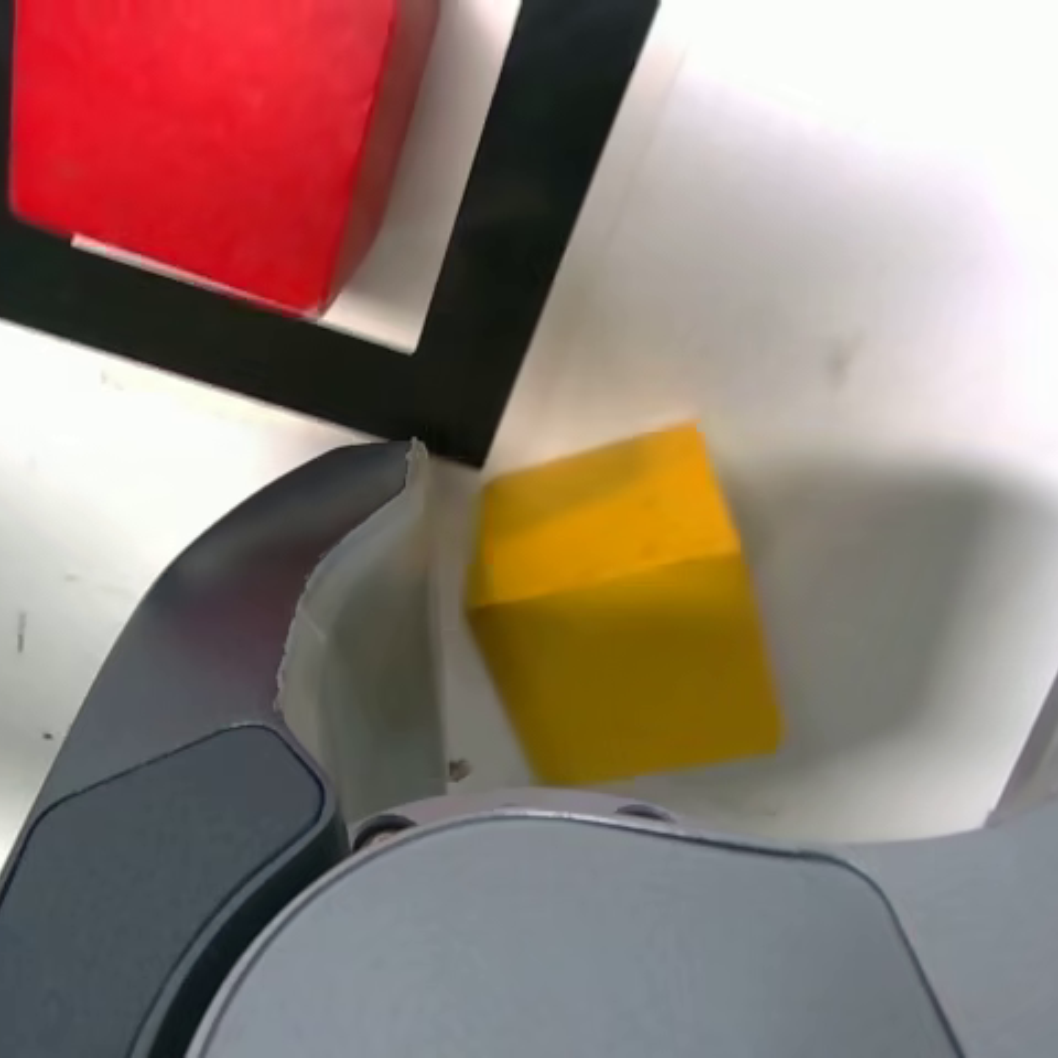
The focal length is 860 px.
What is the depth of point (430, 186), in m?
0.133
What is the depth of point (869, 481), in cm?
14.9
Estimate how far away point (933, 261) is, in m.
0.129
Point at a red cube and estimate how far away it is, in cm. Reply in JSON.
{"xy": [206, 133], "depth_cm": 9.5}
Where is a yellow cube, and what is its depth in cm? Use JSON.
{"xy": [622, 607], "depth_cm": 12.4}
